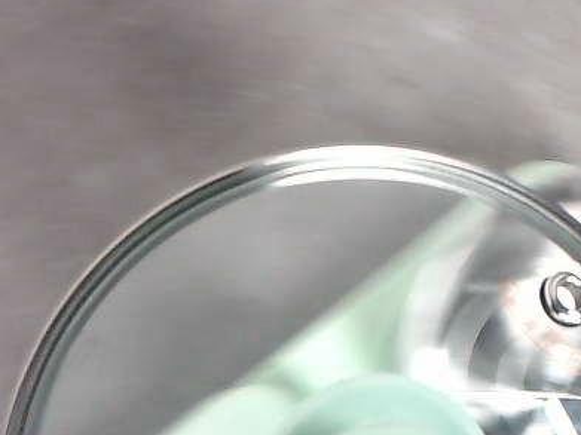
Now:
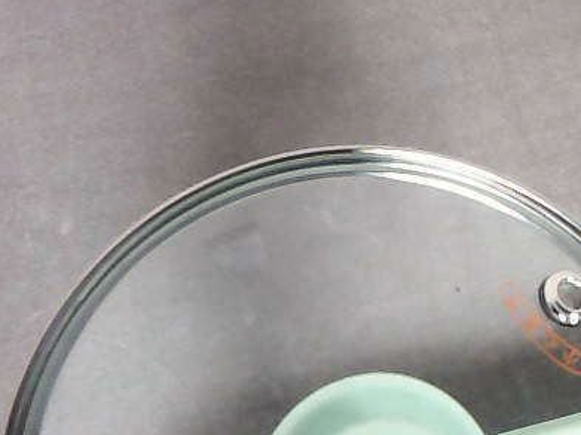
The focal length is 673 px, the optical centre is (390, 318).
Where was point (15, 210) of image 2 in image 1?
out of view
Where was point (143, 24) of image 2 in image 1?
out of view
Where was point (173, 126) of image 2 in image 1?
out of view
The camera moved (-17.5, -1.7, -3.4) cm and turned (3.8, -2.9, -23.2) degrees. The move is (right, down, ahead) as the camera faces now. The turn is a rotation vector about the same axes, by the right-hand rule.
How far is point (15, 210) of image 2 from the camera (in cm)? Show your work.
Same point in image 1: out of view, so can't triangulate
Estimated depth ≈ 37.5 cm
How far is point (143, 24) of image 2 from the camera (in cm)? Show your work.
Same point in image 1: out of view, so can't triangulate
Estimated depth ≈ 40.4 cm
